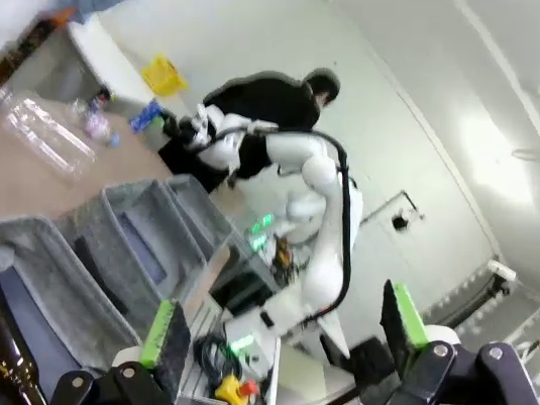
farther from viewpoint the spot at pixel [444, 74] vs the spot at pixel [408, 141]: the spot at pixel [408, 141]
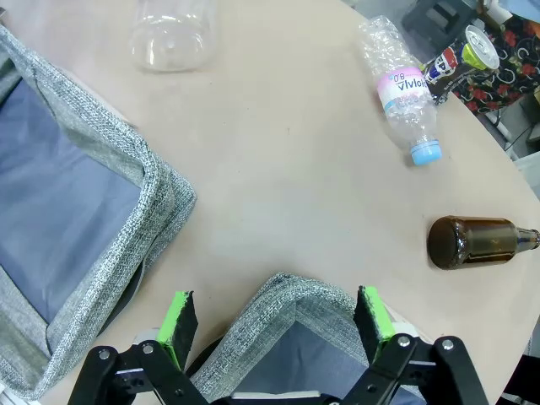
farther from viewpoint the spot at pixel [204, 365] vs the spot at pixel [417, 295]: the spot at pixel [417, 295]
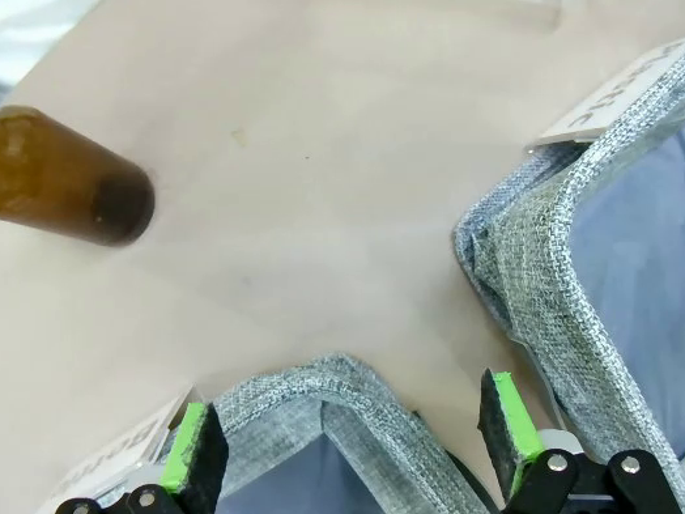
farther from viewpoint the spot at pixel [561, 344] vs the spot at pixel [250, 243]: the spot at pixel [250, 243]
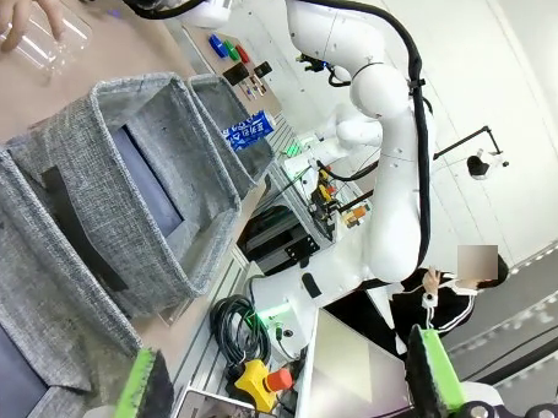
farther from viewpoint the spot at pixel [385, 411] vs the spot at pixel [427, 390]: the spot at pixel [385, 411]
